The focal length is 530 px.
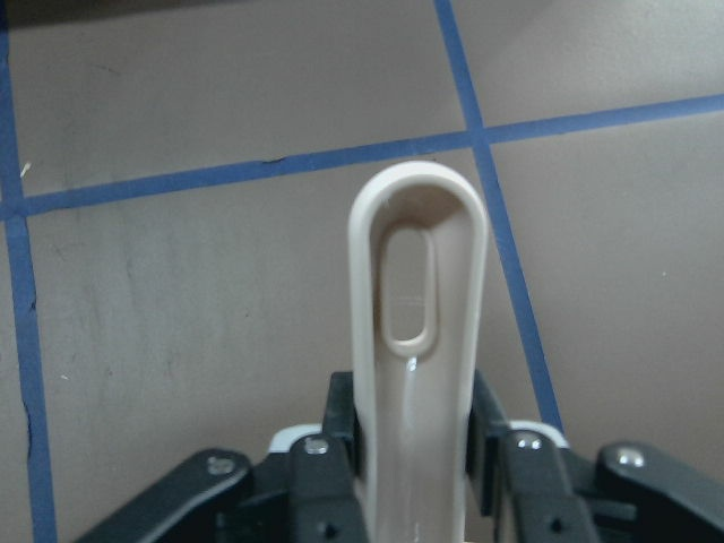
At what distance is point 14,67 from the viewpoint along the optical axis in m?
0.272

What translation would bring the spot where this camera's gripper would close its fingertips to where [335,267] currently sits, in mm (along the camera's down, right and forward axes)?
(-40, -29, 106)

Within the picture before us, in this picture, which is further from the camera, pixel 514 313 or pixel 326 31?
pixel 326 31

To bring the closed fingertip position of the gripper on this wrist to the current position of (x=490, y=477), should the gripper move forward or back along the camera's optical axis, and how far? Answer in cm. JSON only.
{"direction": "back", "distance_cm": 3.9}

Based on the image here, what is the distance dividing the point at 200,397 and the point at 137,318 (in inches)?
1.92

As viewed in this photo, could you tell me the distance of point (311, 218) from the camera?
0.885ft

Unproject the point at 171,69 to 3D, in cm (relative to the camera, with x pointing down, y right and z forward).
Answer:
(-10.6, -10.6, 27.9)

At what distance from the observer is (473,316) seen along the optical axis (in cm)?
13.8

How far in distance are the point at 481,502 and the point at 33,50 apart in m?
0.303

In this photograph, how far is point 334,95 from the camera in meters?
0.284

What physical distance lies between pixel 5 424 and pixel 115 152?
0.138m

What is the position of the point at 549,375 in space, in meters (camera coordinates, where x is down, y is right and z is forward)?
(0.052, 0.089, 0.264)

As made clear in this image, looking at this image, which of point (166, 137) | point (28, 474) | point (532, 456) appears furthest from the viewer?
point (166, 137)

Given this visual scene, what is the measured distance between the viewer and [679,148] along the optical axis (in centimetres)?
29.6

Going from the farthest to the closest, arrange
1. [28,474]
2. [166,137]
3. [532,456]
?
1. [166,137]
2. [28,474]
3. [532,456]

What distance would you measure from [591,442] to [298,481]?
8.22 inches

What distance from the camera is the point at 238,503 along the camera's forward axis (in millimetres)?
100

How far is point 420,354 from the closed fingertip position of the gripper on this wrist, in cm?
1.5

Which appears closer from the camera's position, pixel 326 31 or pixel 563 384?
pixel 563 384

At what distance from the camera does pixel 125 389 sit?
0.246m

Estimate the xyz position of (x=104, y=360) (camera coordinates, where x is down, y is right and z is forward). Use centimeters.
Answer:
(4.2, -12.5, 24.7)

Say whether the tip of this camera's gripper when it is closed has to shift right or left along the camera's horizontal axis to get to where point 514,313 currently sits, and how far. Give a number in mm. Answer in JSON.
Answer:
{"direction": "right", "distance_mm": 61}

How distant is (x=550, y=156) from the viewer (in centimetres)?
28.8

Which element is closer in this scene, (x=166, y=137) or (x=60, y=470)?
(x=60, y=470)

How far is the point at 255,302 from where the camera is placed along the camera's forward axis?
0.259m

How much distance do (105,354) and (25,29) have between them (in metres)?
0.178
